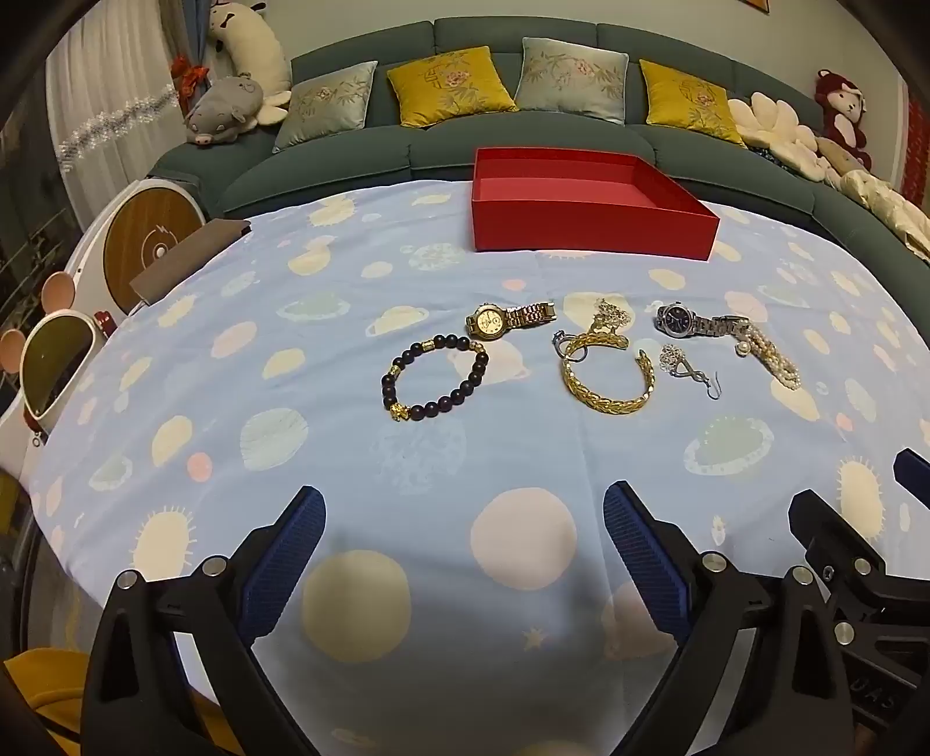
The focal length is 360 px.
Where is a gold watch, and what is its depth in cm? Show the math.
Location: (507, 318)
Endpoints: (465, 323), (554, 320)
Apparent size = sqrt((554 - 465)^2 + (323 - 320)^2) = 89 px
True size ≈ 6.2 cm
Distance = focal length * true size / apparent size = 360 * 6.2 / 89 = 25.1 cm
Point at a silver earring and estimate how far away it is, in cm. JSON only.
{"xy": [684, 368], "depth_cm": 20.2}
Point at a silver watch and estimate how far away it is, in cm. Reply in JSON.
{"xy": [698, 321], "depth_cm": 21.7}
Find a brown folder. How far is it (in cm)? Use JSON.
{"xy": [192, 256], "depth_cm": 40.2}
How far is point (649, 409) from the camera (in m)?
0.18
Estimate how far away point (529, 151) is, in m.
0.42
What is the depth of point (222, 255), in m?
0.41
